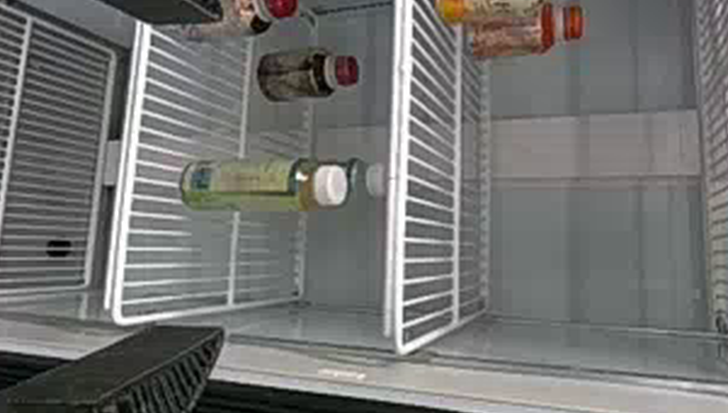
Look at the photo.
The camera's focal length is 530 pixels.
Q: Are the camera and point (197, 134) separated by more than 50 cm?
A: Yes
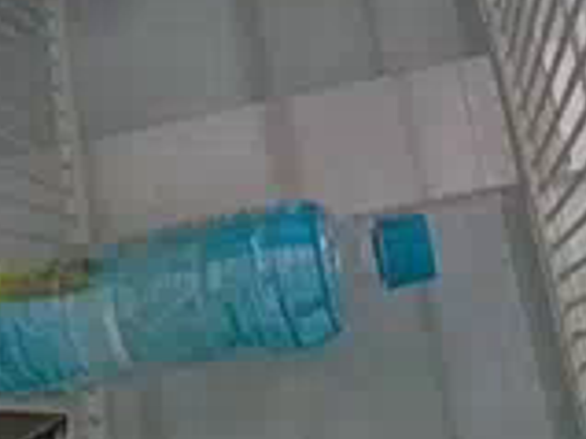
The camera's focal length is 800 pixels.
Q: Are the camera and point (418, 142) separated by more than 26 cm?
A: Yes
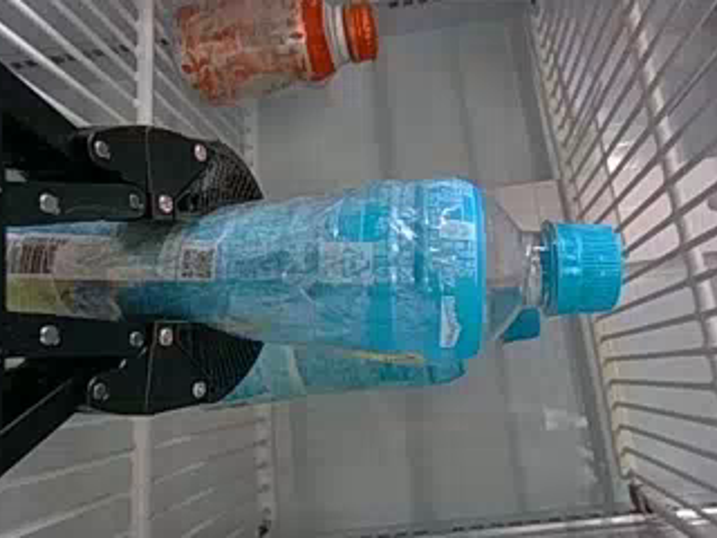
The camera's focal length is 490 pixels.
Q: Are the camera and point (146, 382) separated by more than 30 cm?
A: No
